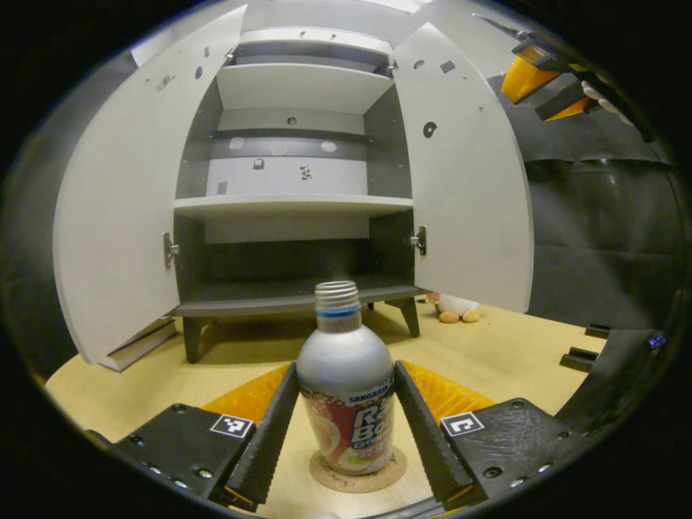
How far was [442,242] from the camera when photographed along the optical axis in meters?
0.36

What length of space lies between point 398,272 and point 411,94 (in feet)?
1.56

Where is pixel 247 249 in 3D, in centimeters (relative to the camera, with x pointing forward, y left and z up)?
(55.7, 25.5, 3.1)

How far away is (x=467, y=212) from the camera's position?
0.30 m

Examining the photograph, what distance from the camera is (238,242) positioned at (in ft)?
1.79

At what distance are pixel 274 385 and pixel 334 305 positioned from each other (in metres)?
0.06

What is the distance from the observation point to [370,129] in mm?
609

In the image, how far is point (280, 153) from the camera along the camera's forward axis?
1.935ft

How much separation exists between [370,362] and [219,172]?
65.9 centimetres

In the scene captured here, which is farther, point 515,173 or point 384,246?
point 384,246

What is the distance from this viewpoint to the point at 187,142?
312 mm

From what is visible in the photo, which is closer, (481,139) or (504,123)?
(504,123)

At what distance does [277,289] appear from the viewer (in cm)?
47.6

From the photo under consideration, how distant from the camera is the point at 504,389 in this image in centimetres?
24.7

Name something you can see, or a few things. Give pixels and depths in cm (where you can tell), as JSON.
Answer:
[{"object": "cabinet", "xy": [293, 209]}, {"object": "pale wooden desk", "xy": [509, 360], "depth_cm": 32.7}, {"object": "round coaster", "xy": [359, 471]}, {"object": "bottle", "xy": [346, 389], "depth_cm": 9.9}]

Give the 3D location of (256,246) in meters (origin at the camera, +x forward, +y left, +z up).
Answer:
(0.566, 0.231, 0.038)

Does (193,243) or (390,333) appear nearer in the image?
(193,243)

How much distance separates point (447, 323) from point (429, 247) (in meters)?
0.29
